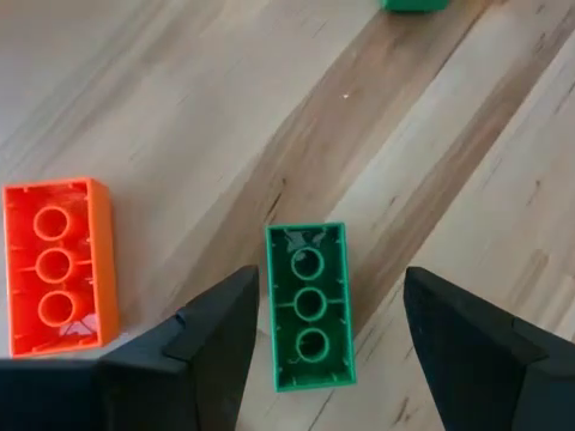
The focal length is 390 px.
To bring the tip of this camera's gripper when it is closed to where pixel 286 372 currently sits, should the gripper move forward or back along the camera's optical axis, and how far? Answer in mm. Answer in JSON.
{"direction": "forward", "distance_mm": 47}

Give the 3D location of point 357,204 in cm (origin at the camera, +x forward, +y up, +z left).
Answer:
(18.2, 0.5, -3.3)

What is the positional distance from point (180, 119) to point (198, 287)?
7.7 centimetres

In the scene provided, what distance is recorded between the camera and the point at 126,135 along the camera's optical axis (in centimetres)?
17.7

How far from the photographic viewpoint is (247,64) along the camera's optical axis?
0.185 meters

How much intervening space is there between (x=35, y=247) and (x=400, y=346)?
15.9 centimetres

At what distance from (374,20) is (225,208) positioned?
12.0 cm

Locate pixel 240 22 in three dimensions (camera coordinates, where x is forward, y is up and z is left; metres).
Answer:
(0.188, 0.093, 0.023)

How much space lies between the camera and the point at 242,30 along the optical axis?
18.7 cm

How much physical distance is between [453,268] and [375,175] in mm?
58

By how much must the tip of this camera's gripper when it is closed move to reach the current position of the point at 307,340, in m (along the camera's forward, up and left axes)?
(0.048, -0.031, 0.007)

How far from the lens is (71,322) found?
0.146 meters

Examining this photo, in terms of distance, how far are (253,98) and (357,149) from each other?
5.5 centimetres

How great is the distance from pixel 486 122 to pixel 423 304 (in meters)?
0.140

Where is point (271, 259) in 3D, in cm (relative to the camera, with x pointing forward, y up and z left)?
(15.8, -1.8, 0.6)

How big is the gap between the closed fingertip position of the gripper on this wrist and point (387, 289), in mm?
78

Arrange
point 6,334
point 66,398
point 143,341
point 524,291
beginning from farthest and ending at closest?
point 524,291
point 6,334
point 143,341
point 66,398

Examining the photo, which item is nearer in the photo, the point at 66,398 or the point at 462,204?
the point at 66,398

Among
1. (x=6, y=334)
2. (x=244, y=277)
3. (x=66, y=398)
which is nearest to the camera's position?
(x=66, y=398)

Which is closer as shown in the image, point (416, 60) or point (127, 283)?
point (127, 283)

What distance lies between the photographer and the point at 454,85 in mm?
193

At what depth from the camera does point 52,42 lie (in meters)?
0.179

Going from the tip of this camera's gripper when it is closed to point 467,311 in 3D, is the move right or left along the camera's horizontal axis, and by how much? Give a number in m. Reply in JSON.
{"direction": "right", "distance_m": 0.022}

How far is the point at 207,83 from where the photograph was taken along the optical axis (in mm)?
183

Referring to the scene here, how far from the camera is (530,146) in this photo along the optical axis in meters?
0.193

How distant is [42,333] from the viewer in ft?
0.484
